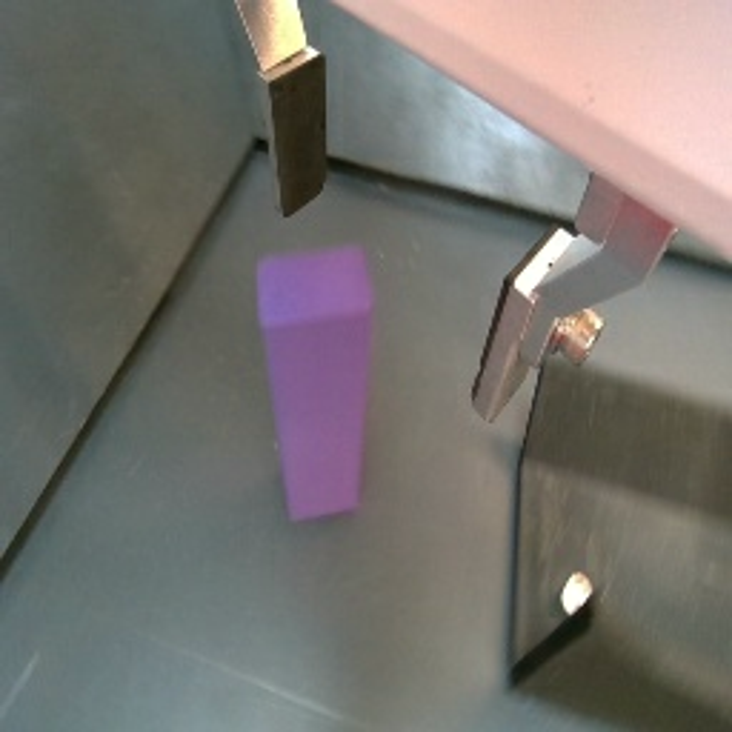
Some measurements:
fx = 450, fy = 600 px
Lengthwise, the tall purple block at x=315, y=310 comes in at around 10.0 cm.
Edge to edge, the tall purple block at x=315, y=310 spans 3.0 cm.
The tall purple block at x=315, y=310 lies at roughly 12.9 cm from the camera.
